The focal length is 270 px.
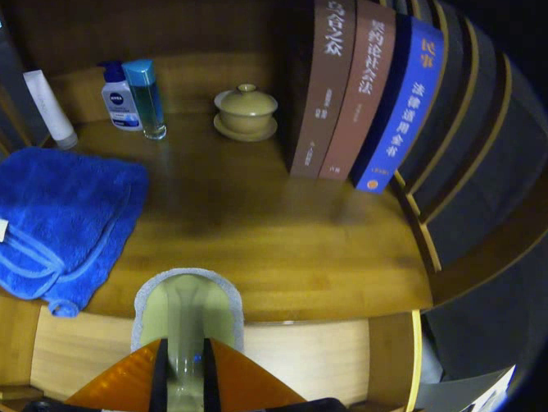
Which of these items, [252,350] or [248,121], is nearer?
[252,350]

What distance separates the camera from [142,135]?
1.147 ft

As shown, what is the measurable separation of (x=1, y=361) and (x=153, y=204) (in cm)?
30.7

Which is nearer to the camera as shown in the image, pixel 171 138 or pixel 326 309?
pixel 326 309

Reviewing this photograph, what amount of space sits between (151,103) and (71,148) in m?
0.158

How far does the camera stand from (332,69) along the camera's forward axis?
0.215m

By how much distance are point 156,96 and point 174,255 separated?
0.235m

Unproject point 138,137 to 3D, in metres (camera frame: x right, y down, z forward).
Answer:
(-0.188, -0.121, 0.346)

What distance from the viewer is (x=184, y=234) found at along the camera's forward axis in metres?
0.260

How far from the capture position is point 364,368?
0.291 metres

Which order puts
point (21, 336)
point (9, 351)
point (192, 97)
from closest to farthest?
point (9, 351) < point (21, 336) < point (192, 97)

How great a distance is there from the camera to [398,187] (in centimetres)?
34.2

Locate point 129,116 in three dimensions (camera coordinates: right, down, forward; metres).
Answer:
(-0.194, -0.155, 0.327)

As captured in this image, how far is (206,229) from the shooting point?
268 mm

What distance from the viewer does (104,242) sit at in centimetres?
21.4

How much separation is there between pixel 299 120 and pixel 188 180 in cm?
15.2

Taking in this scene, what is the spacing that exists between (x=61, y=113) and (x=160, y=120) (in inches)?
6.12

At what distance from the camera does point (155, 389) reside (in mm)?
66

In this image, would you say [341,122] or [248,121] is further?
[248,121]

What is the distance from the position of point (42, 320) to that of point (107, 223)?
0.223 m

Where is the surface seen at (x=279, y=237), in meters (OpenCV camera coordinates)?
(0.006, 0.037, 0.277)

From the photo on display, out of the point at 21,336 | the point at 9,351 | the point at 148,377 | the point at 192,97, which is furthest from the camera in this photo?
the point at 192,97

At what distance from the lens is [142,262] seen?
0.231m
